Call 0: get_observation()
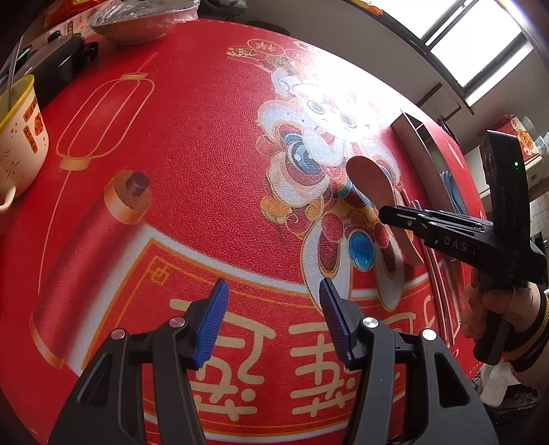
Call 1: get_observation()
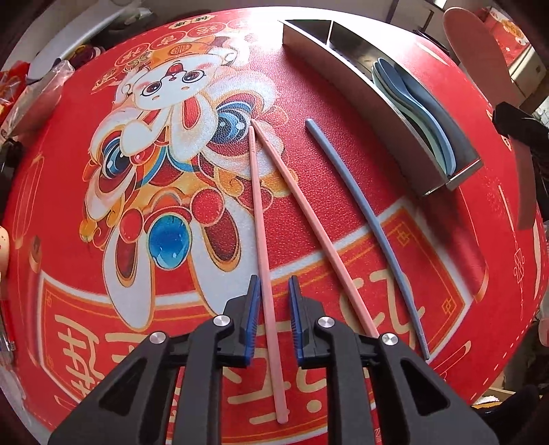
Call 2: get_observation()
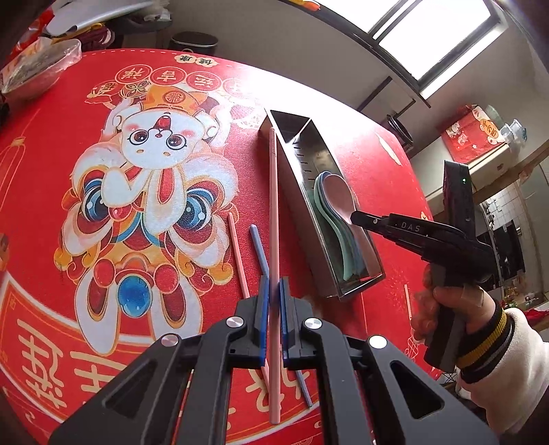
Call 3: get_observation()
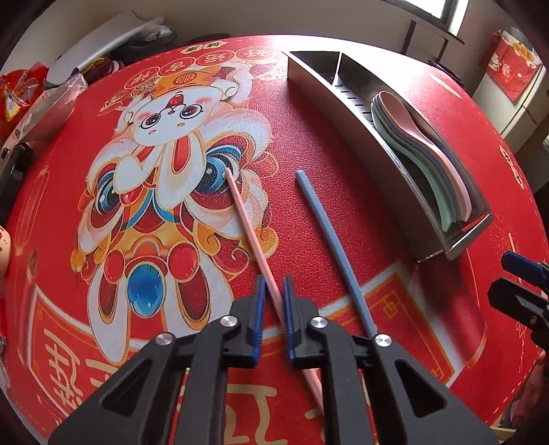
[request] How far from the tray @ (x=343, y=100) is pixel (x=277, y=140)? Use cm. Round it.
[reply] 7 cm
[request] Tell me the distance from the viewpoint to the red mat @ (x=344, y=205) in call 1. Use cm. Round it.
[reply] 14 cm
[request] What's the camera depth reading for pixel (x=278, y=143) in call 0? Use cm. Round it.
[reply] 20 cm
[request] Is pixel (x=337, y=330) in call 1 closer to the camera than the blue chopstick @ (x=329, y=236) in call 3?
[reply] yes
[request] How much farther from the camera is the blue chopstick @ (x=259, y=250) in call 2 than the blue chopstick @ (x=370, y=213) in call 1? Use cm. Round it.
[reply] 8 cm
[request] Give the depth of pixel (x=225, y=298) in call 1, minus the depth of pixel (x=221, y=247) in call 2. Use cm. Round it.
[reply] -9 cm
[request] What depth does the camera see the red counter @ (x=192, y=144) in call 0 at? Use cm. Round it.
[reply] 16 cm
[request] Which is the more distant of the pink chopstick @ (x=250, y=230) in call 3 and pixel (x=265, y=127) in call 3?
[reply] pixel (x=265, y=127) in call 3
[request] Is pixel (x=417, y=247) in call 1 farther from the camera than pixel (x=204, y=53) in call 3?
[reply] no
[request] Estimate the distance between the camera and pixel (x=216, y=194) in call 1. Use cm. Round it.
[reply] 14 cm
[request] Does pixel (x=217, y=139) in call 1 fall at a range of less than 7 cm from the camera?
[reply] no
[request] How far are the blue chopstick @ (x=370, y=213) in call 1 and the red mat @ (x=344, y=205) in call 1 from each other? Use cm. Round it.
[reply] 2 cm
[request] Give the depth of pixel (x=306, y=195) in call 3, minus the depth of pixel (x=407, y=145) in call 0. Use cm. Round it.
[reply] -15 cm
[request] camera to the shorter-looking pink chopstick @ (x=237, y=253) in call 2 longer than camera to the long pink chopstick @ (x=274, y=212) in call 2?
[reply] yes
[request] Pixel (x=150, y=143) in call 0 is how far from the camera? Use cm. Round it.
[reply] 15 cm
